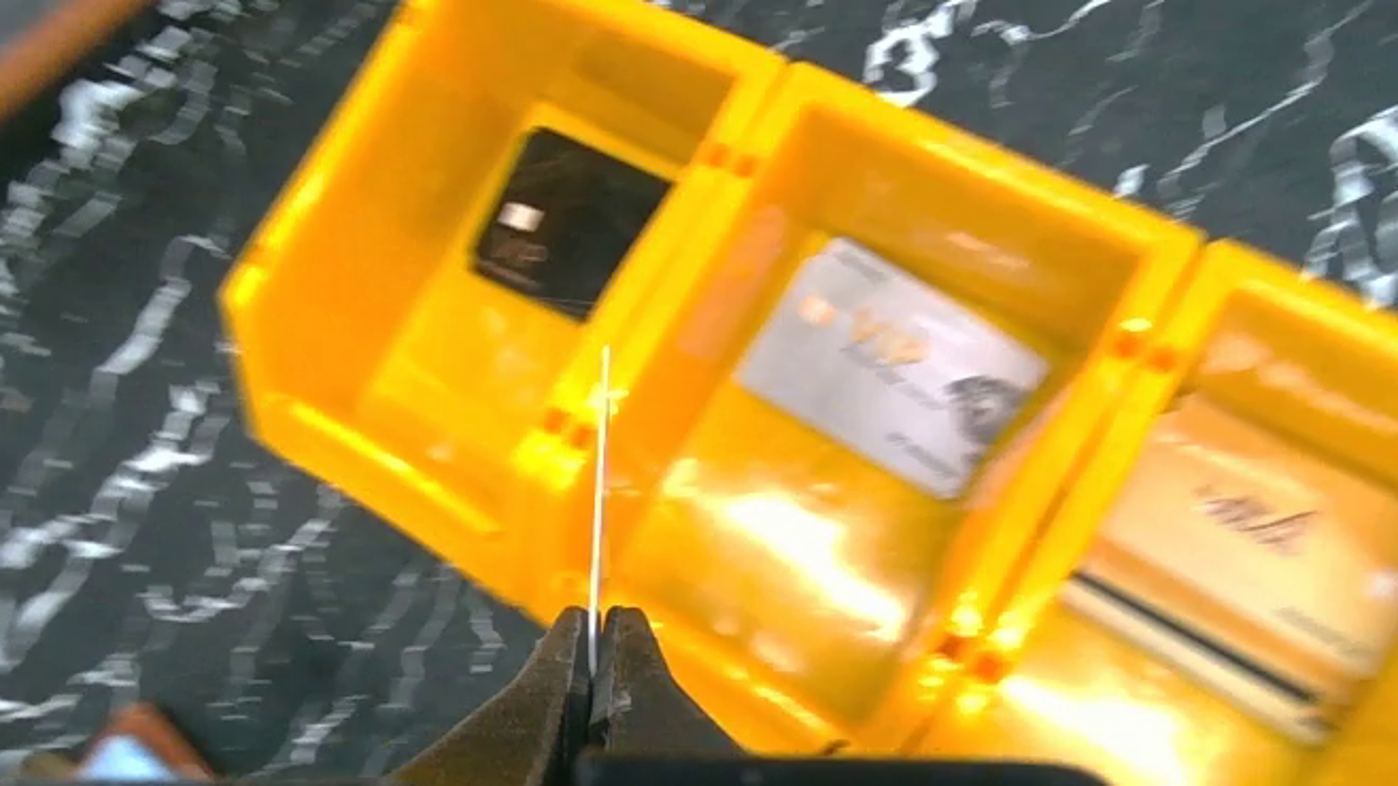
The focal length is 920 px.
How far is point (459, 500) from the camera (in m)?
0.298
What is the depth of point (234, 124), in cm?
38.8
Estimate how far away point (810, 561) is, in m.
0.310
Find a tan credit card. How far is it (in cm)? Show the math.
Position in the image: (1263, 564)
Opposite edges: (1200, 677), (1318, 459)
Size in pixels = sqrt((1318 - 1200)^2 + (677 - 459)^2) = 248 px
True size: about 7.6 cm
Depth = focal length * true size / size in pixels = 920 * 7.6 / 248 = 28.2 cm
